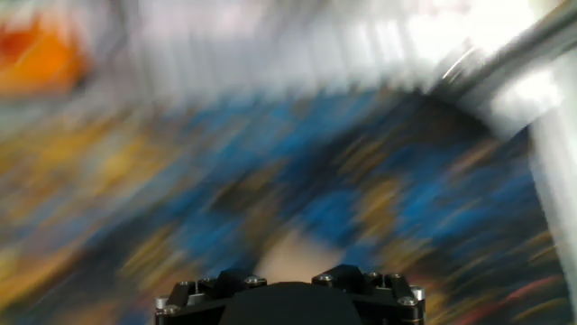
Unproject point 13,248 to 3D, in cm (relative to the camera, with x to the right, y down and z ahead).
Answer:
(-35.1, 10.1, 51.2)

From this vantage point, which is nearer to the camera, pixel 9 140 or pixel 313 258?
pixel 313 258

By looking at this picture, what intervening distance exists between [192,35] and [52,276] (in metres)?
0.344

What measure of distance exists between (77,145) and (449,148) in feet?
1.439

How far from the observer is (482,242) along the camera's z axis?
17.88 inches

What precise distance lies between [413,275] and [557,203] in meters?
0.175

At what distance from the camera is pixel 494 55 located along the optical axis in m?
0.454

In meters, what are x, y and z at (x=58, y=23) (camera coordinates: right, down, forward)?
(-0.284, -0.176, 0.496)

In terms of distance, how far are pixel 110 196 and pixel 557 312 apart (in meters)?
0.529

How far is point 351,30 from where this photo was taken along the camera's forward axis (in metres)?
0.471

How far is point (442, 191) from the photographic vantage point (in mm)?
459

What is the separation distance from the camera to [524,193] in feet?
1.477

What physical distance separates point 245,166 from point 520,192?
0.309m

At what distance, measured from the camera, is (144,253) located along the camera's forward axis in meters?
0.495

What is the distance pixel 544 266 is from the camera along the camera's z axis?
1.468 feet

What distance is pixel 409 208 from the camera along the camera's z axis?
1.516ft

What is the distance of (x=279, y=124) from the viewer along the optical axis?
1.559 feet

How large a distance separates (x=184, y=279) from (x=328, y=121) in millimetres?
255

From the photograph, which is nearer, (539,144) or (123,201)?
(539,144)

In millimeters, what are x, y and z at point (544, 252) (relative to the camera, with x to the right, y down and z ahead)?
(277, 92, 447)
